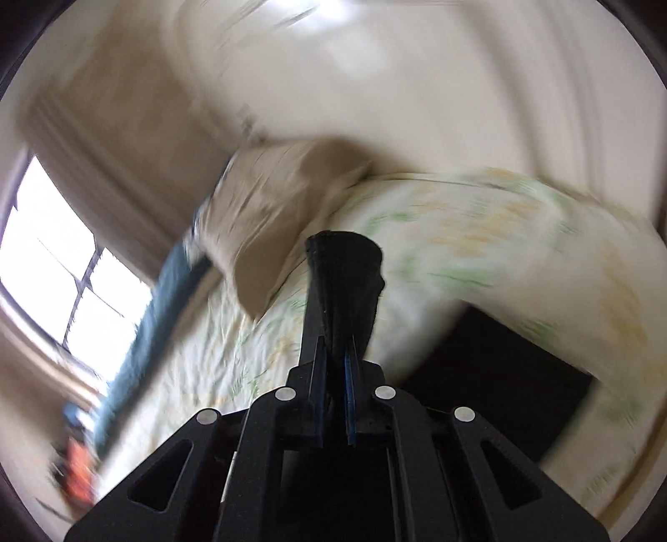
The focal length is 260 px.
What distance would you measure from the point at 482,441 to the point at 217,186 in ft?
2.840

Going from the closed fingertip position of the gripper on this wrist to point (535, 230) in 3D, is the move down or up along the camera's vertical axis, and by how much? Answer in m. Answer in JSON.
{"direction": "up", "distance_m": 0.082}

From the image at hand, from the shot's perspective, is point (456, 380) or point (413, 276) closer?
point (456, 380)

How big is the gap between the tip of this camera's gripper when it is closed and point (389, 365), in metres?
0.097

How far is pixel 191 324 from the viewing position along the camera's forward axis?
660 mm

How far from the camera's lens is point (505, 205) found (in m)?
0.218

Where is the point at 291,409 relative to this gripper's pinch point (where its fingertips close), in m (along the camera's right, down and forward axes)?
(-0.016, 0.004, -0.057)

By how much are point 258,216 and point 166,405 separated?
52.7cm

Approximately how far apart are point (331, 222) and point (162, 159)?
1.382 metres

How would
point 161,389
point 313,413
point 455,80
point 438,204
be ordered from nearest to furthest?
point 313,413
point 455,80
point 438,204
point 161,389

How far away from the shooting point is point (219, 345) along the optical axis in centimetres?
45.6

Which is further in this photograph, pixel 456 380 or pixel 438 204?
pixel 438 204

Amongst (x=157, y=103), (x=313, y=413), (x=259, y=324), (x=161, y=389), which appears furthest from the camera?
(x=157, y=103)

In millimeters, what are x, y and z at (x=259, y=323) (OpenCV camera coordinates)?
(-128, 71, 398)

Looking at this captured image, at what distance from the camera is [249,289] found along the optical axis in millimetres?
445

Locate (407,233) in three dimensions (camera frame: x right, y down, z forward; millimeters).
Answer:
(84, -55, 292)

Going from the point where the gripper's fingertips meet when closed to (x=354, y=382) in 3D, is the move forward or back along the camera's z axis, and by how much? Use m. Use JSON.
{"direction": "back", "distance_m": 0.046}

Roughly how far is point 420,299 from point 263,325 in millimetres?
254

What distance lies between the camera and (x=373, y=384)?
8.4 centimetres

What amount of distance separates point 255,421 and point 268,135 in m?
0.692

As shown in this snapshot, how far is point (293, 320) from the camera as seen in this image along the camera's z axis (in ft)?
1.116

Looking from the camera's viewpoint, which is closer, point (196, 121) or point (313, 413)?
point (313, 413)

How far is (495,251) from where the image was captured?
20.2cm

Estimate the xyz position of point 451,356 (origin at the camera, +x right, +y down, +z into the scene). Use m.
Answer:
(0.088, 0.060, 0.177)

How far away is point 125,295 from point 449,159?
2011mm

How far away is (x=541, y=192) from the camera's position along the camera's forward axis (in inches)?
7.42

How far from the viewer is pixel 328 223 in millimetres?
434
